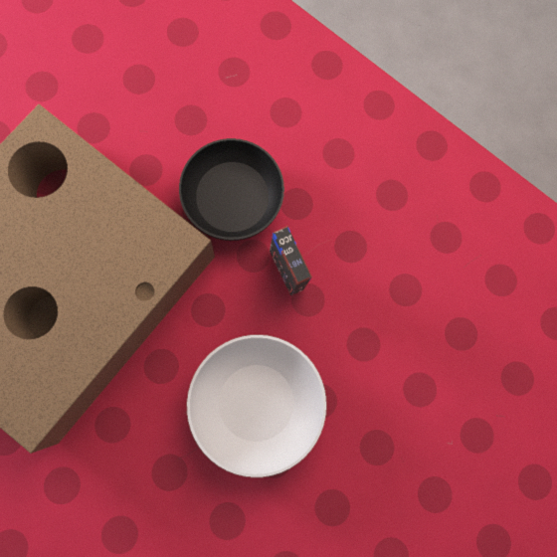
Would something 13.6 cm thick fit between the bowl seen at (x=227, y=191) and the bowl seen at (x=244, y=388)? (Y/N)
N
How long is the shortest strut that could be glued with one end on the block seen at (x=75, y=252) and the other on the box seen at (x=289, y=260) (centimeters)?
4.6 cm
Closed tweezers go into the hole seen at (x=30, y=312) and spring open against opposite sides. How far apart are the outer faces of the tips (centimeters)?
3.8 cm
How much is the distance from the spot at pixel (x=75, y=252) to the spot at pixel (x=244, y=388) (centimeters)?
16.7 cm
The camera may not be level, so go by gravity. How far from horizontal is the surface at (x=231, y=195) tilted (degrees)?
0°
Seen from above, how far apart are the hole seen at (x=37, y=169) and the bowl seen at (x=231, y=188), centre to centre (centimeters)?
14.2 cm
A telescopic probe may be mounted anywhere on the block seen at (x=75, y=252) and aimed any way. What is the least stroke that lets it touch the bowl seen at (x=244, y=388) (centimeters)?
5.0 cm
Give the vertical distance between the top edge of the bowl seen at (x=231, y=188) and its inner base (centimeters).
2.3 cm
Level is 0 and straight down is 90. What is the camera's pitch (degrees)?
80°
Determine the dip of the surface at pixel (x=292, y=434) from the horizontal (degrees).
39°
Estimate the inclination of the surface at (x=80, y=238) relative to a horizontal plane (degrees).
0°
